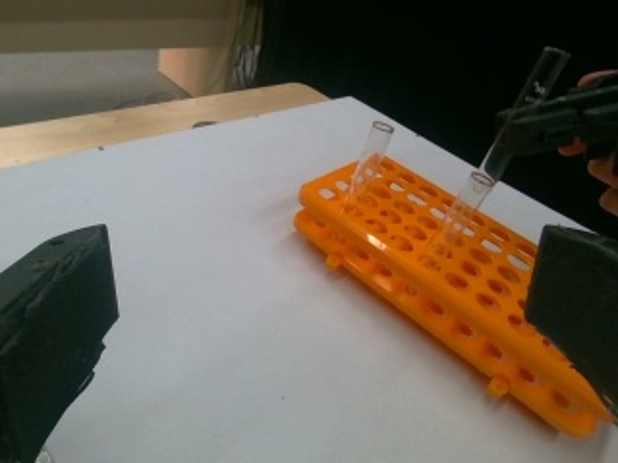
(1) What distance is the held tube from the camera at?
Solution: 284mm.
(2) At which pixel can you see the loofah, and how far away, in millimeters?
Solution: I can't find the loofah in this picture.
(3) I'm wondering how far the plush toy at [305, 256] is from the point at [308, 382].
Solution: I don't see the plush toy anywhere in the frame.
